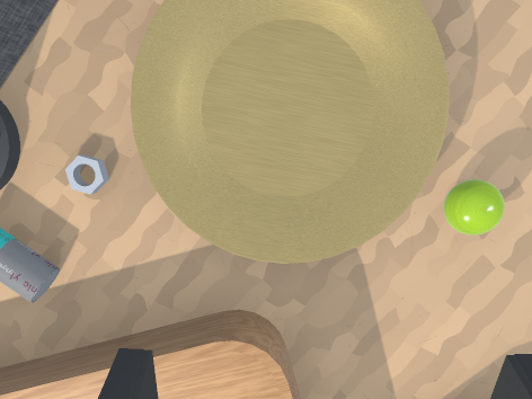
In the left-right direction, the ball is displaced from the claw by 5.2 inches right.
In the left-right direction, the battery is displaced from the claw by 7.7 inches left.
In the left-right direction, the nut is displaced from the claw by 5.9 inches left.
